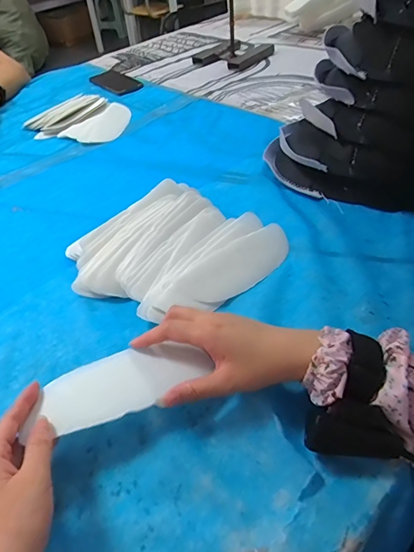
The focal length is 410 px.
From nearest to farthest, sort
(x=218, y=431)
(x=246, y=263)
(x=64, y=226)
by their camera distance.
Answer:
(x=218, y=431) → (x=246, y=263) → (x=64, y=226)

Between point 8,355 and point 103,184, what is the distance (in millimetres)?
337

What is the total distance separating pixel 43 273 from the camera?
54.0cm

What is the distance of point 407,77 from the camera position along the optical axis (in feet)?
1.513

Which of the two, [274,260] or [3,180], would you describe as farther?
[3,180]

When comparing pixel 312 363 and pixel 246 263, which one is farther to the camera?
pixel 246 263

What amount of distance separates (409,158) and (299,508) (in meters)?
0.419

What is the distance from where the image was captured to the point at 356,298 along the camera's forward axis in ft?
1.538

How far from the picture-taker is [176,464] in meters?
0.359

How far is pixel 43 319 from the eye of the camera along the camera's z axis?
0.482 m

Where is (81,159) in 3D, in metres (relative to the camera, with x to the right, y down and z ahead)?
(-0.232, -0.216, 0.748)

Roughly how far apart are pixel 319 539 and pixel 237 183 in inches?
18.95

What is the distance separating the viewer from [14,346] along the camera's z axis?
1.504 feet

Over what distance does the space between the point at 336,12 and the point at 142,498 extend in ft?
3.714

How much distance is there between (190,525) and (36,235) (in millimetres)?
447

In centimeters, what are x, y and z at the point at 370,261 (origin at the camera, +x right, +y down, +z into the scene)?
(19.8, -1.8, 51.1)

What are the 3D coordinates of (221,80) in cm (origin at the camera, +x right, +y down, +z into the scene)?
(3.4, -45.9, 95.4)

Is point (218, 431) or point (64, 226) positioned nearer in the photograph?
point (218, 431)

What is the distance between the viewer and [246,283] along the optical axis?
49.8 cm

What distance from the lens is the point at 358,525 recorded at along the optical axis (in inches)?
12.80

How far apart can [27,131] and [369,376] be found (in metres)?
0.822

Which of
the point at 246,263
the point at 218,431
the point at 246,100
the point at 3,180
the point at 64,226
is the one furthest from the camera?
the point at 246,100

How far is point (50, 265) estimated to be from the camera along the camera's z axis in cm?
55.0
